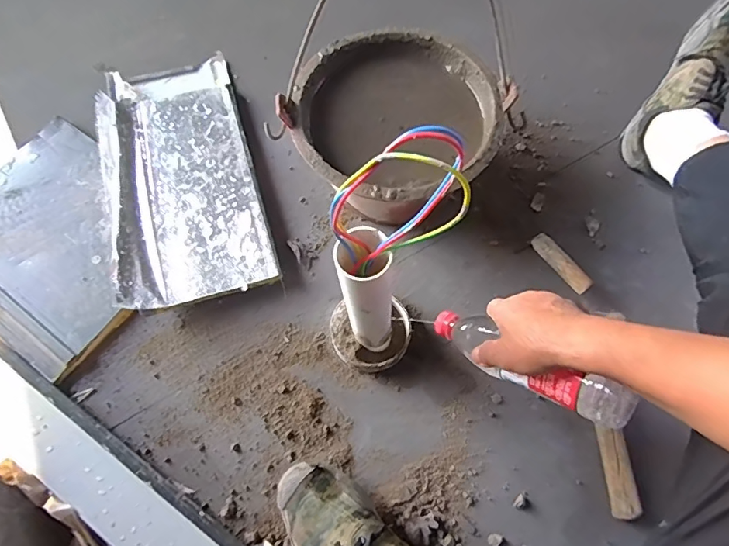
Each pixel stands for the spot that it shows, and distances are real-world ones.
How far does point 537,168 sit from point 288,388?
0.530 meters

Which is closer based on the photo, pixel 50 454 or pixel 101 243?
pixel 50 454

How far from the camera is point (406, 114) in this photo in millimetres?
682

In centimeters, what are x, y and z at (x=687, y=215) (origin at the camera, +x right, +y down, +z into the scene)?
(39.6, -7.0, 58.3)

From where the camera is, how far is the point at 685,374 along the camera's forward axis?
0.350 meters

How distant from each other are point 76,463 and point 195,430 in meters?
0.159

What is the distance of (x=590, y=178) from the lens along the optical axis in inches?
30.80

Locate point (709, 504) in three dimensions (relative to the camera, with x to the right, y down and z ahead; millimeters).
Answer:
(293, 196, 403)

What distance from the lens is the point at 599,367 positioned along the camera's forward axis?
1.307ft

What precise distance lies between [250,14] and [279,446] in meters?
0.804

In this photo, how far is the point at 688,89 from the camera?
2.212ft

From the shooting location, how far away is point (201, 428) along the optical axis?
669 mm

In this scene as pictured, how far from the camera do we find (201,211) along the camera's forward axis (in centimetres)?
73.7

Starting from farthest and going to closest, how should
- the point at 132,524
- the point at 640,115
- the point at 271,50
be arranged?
the point at 271,50
the point at 640,115
the point at 132,524

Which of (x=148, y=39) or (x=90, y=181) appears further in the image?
(x=148, y=39)

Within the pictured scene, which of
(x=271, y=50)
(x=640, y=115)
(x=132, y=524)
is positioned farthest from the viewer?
(x=271, y=50)

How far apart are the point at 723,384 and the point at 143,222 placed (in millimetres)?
721

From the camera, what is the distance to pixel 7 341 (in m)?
0.691

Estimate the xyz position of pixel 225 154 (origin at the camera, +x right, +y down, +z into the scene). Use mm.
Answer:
(-228, -194, 781)

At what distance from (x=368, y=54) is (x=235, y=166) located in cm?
27.1

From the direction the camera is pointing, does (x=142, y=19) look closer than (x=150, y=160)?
No

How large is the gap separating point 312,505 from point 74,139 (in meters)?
0.702

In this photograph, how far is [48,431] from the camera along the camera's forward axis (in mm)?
655
